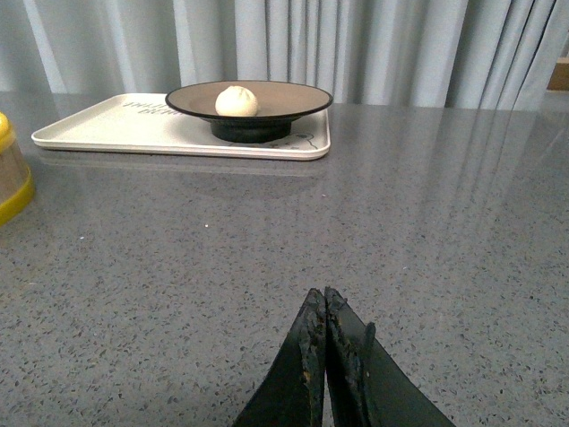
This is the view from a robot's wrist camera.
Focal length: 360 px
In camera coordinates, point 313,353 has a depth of 7.2 cm.
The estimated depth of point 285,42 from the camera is 64.6 cm.
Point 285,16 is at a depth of 62.4 cm.
